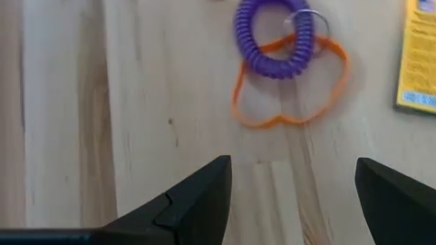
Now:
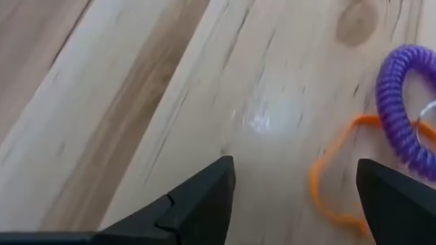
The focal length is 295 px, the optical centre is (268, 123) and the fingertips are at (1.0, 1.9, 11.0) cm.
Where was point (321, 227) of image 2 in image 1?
[256, 134]
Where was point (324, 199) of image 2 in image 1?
[250, 118]
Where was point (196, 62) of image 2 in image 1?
[119, 75]
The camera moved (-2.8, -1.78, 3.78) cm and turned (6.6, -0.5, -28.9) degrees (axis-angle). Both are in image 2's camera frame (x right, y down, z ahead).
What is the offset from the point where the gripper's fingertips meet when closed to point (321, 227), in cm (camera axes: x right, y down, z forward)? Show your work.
Match in image 1: (256, 134)
Lens distortion: small
With the camera's turn undone = (256, 134) rotated by (-6.6, 0.5, 28.9) degrees = (246, 160)
Parallax in x = 246 - 321 = -75 px
Pixels from centre = 246 - 268 = -22 px
Depth = (focal length × move right - pixels from centre × move ahead) / parallax = (295 × (-2.8) - (-22) × 3.78) / (-75) = (-826 - (-83.16)) / (-75) = -742.84 / (-75) = 9.9 cm
Right of the camera = (x - centre x) × depth / focal length = (321 - 268) × 9.9 / 295 = 1.8 cm
Down from the camera = (y - centre y) × depth / focal length = (227 - 123) × 9.9 / 295 = 3.5 cm
From the fingertips = (right, down, depth) - fingertips = (1.8, 3.5, 9.9) - (1.0, 1.9, 11.0) = (0.8, 1.6, -1.1) cm
Would closing now pinch that exact spot? maybe
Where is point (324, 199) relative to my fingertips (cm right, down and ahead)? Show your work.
Match in image 1: (250, 118)
Lens distortion: small
With the camera's turn undone = (250, 118) rotated by (-6.6, 0.5, 28.9) degrees = (249, 143)
Parallax in x = 249 - 324 = -75 px
Pixels from centre = 249 - 268 = -19 px
Depth = (focal length × move right - pixels from centre × move ahead) / parallax = (295 × (-2.8) - (-19) × 3.78) / (-75) = (-826 - (-71.82)) / (-75) = -754.18 / (-75) = 10.1 cm
Right of the camera = (x - centre x) × depth / focal length = (324 - 268) × 10.1 / 295 = 1.9 cm
Down from the camera = (y - centre y) × depth / focal length = (199 - 123) × 10.1 / 295 = 2.6 cm
From the fingertips = (right, down, depth) - fingertips = (1.9, 2.6, 10.1) - (1.0, 1.9, 11.0) = (0.9, 0.7, -0.9) cm
Would closing now pinch that exact spot? yes
